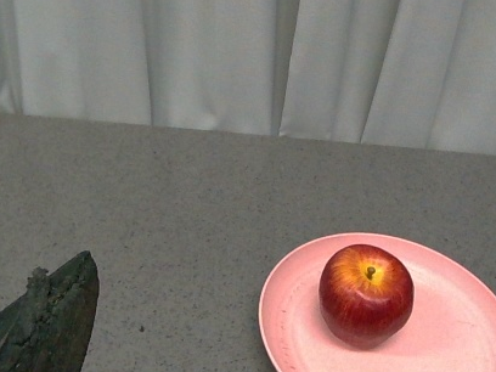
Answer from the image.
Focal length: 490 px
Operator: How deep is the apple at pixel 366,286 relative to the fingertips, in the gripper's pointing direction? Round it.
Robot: approximately 0.22 m
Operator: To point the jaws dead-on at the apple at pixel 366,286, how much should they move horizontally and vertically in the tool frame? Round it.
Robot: right 0.08 m, down 0.20 m
